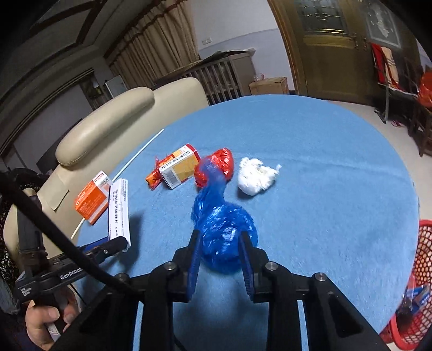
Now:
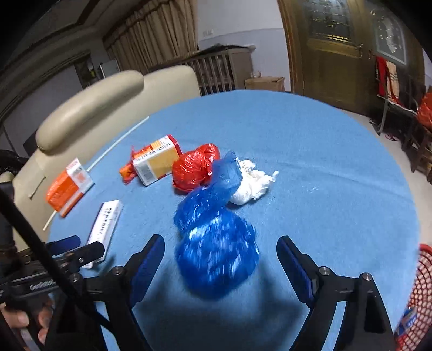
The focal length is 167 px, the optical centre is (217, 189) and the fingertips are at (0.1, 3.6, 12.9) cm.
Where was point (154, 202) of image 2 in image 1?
[180, 202]
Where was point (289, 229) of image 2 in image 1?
[294, 211]
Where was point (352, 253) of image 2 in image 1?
[352, 230]
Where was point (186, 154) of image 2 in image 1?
[205, 159]
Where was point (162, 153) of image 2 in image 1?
[183, 160]
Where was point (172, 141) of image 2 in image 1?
[191, 149]
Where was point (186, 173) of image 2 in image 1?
[206, 174]
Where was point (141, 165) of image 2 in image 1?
[166, 171]
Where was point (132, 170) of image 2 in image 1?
[157, 177]
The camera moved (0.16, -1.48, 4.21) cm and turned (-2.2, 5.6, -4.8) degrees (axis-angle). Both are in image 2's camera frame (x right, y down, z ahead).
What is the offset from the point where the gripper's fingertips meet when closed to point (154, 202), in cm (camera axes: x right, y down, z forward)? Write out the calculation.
Match in image 1: (180, 202)
Lens distortion: small
With the camera's turn undone = (180, 202) rotated by (2.2, -5.6, 4.8) degrees = (162, 192)
Disparity in y = 192 - 202 = -10 px
Pixels from centre = 192 - 189 = 3 px
Depth = (focal length * move down - pixels from centre * move ahead) / disparity = (167 * (-1.48) - 3 * 4.21) / (-10) = (-247.16 - 12.63) / (-10) = -259.79 / (-10) = 26.0 cm
Right of the camera ~ -10.4 cm
Down from the camera ~ 2.1 cm
From the fingertips = (right, down, depth) - fingertips = (-10.4, 2.1, 26.0) - (0.1, 3.6, 12.9) = (-10.5, -1.5, 13.1) cm
Between the fingers? no
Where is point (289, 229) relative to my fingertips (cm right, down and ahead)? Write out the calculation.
Match in image 1: (294, 211)
Lens distortion: small
With the camera's turn undone = (294, 211) rotated by (2.2, -5.6, 4.8) degrees = (273, 209)
Disparity in y = 209 - 229 = -20 px
Pixels from centre = 209 - 189 = 20 px
Depth = (focal length * move down - pixels from centre * move ahead) / disparity = (167 * (-1.48) - 20 * 4.21) / (-20) = (-247.16 - 84.2) / (-20) = -331.36 / (-20) = 16.6 cm
Right of the camera ~ 7.7 cm
Down from the camera ~ 4.4 cm
From the fingertips = (right, down, depth) - fingertips = (7.7, 4.4, 16.6) - (0.1, 3.6, 12.9) = (7.6, 0.8, 3.7) cm
Between the fingers? no
